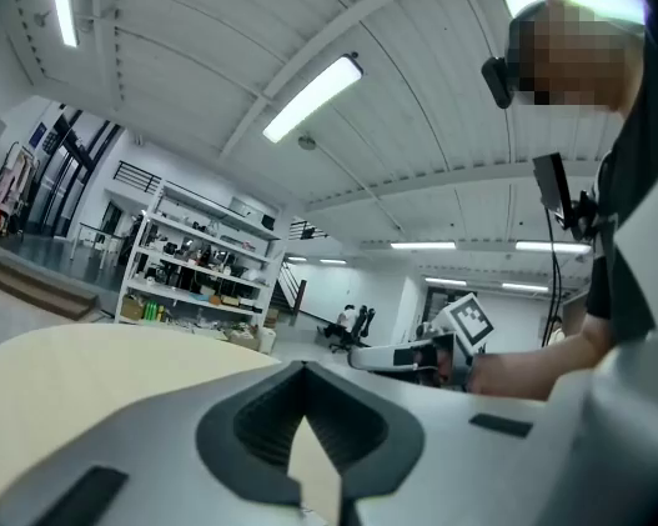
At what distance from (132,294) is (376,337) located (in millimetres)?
5426

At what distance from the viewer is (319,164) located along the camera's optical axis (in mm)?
2556

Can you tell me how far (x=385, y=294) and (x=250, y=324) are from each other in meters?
3.79

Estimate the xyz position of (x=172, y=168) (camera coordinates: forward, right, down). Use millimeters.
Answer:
(5699, -6181, -3965)

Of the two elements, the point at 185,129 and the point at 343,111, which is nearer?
the point at 343,111

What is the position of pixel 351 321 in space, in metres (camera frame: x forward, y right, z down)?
(4.044, 0.508, 1.290)

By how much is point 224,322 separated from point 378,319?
4092mm

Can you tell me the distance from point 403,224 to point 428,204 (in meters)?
0.86

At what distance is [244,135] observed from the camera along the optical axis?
216.4 cm

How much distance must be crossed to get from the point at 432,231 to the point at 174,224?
4.26 meters

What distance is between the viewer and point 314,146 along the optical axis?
174.8 cm

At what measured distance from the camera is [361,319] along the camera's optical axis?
4.07 meters

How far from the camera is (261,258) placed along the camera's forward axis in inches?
105.86

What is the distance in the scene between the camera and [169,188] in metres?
1.73

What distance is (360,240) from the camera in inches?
199.32

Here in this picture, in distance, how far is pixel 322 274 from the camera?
21.980 feet

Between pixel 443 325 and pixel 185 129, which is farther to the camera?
pixel 185 129

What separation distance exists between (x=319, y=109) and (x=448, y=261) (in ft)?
15.74

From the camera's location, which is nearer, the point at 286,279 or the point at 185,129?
the point at 185,129

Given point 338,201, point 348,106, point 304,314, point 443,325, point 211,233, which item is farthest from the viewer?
point 304,314

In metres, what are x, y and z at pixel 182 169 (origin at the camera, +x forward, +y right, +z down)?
(5.983, -5.876, -3.962)

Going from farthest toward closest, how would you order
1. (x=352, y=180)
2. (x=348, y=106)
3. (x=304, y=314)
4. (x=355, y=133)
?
(x=304, y=314) > (x=352, y=180) > (x=355, y=133) > (x=348, y=106)

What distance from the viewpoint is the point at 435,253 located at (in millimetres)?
4491
